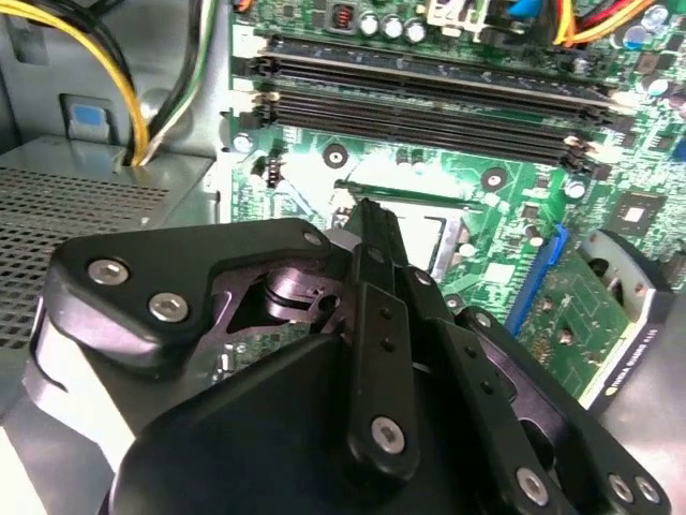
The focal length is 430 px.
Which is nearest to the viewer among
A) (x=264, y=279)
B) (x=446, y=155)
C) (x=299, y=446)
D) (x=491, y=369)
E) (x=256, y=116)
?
(x=299, y=446)

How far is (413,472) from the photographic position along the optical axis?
6.0 centimetres

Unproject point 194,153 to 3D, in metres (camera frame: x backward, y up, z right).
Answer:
(-0.210, 0.050, -0.073)

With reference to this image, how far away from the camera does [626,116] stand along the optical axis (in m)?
0.163

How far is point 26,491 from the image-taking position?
100 millimetres

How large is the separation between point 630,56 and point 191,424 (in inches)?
8.01

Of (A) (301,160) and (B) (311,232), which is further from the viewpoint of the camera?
(A) (301,160)

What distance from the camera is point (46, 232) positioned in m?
0.141

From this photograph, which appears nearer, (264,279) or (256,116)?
(264,279)

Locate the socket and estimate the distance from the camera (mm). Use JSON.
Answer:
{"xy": [429, 230], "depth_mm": 210}

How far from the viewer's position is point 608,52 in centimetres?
16.8

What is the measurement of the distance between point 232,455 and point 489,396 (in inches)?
1.97

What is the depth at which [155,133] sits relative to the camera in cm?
18.3

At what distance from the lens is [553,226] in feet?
0.691

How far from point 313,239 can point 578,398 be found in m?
0.136

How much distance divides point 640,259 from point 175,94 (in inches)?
7.79

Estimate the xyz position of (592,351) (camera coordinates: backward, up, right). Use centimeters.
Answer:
(-16.9, -3.9, 10.0)

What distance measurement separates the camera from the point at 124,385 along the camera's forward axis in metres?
0.065
